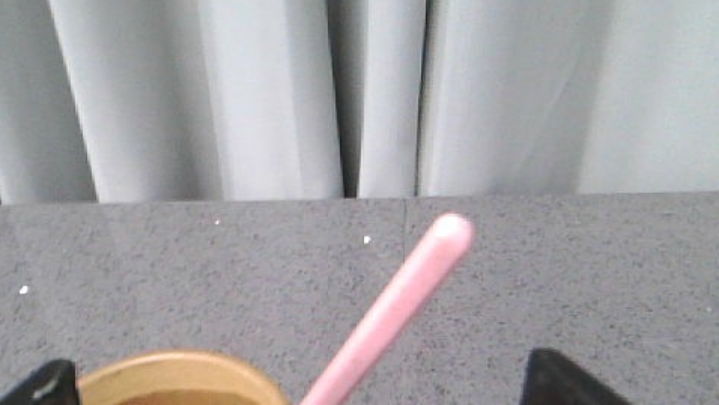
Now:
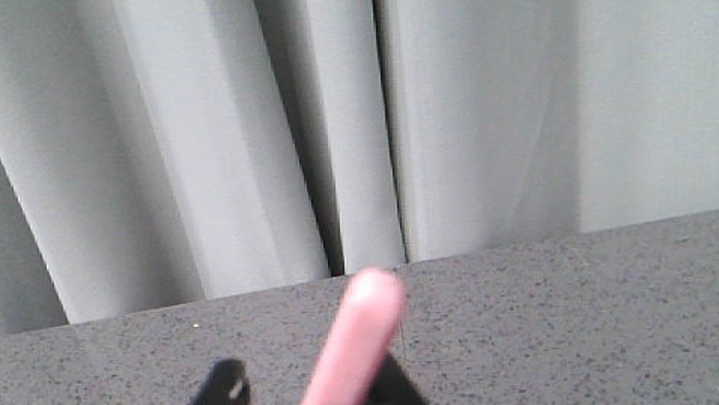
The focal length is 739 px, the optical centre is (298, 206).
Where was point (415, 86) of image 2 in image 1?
[455, 36]
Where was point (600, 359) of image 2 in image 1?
[574, 306]
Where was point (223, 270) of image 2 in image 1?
[246, 174]
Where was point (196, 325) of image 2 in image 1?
[217, 223]
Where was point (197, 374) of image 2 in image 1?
[216, 265]
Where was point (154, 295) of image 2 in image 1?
[178, 189]
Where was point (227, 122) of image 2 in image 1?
[275, 42]
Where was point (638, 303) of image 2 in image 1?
[616, 263]
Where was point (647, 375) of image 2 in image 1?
[612, 326]
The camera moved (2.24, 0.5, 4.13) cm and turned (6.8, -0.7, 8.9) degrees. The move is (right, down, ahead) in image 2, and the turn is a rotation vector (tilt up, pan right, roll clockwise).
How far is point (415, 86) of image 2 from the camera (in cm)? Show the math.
In image 1: (455, 36)
Lens distortion: small
Without the rotation = (455, 36) rotated by (-6.8, 0.7, -8.9) degrees = (440, 103)
Disparity in x = 440 − 415 = 25 px
Pixels from centre = 440 − 298 = 142 px
Depth = (focal length × move right − pixels from centre × move ahead) ÷ disparity = (739 × 2.24 − 142 × 4.13) ÷ 25 = (1655.36 − 586.46) ÷ 25 = 1068.9 ÷ 25 = 42.8 cm
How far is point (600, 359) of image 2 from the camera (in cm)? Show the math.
In image 1: (574, 306)
Lens distortion: small
Without the rotation = (574, 306) rotated by (-6.8, 0.7, -8.9) degrees = (609, 351)
Disparity in x = 609 − 600 = 9 px, too small to triangulate
Depth by eye ≈ 37.3 cm
